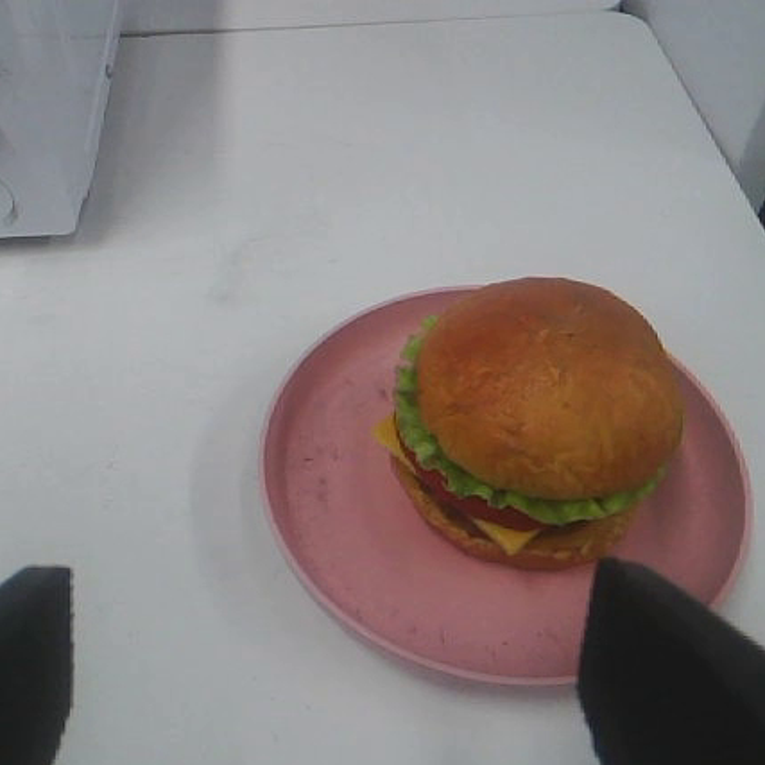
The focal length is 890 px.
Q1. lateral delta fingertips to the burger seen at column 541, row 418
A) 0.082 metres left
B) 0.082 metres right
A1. B

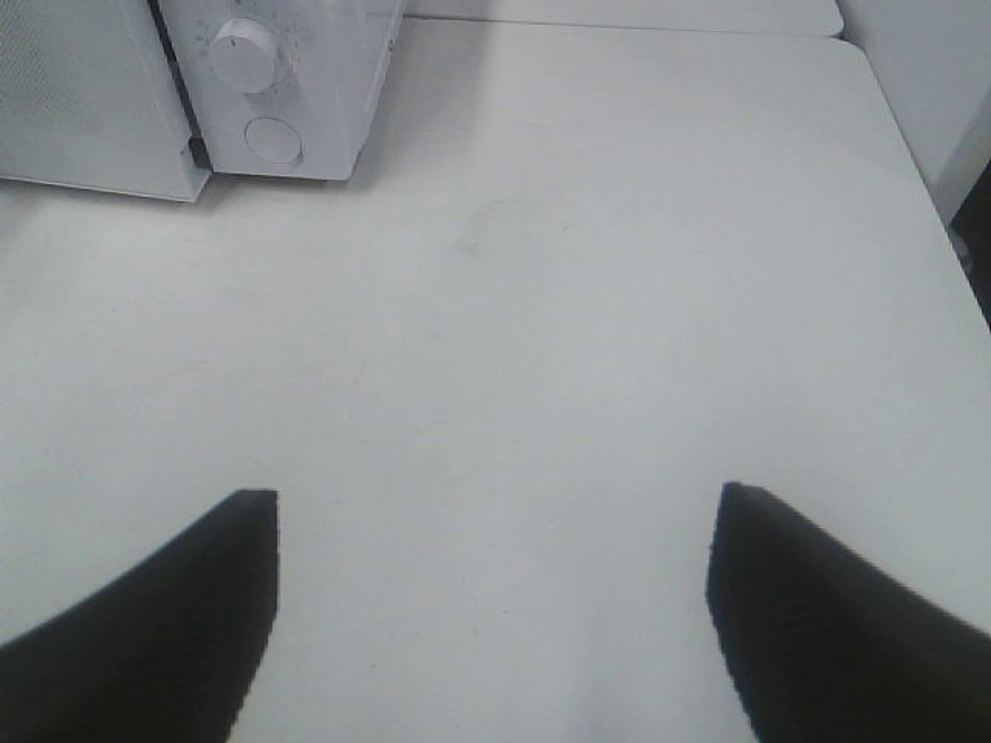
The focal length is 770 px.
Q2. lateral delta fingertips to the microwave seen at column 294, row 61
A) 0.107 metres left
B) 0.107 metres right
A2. A

